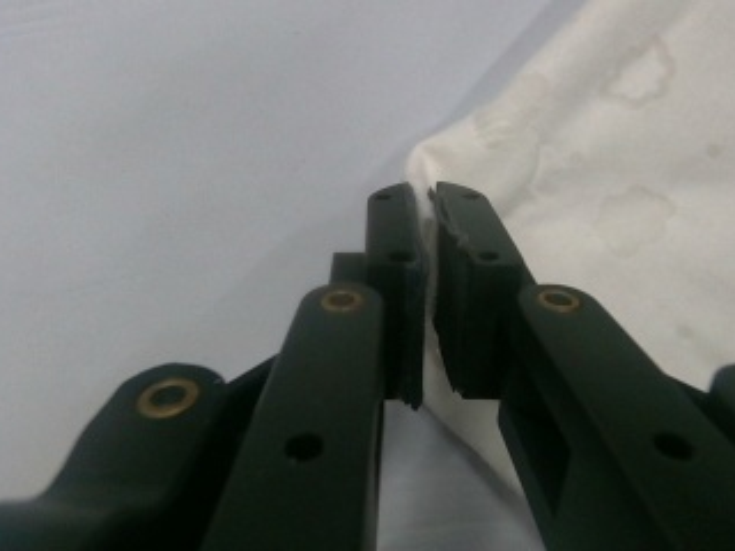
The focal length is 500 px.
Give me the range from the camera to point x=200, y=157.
12 cm
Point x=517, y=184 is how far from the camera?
11 cm
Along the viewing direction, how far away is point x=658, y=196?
11 cm
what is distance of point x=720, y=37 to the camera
12 cm
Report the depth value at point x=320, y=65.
12 cm
